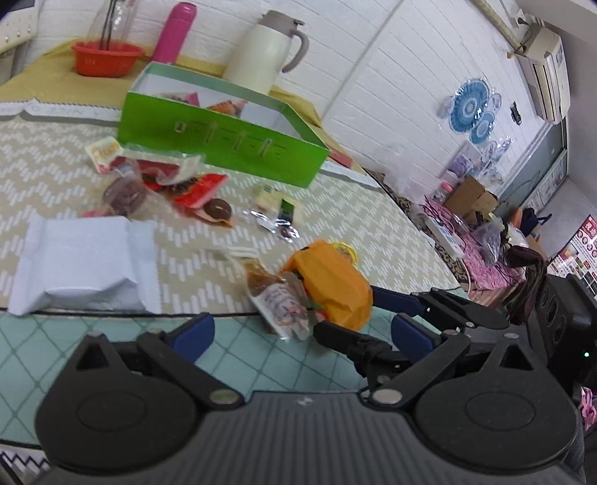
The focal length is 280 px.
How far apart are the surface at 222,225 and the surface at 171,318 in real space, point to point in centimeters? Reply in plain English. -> It's about 11.3 centimeters.
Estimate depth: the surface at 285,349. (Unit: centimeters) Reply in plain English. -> 19.3 centimeters.
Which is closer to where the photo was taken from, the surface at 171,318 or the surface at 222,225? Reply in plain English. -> That's the surface at 171,318.
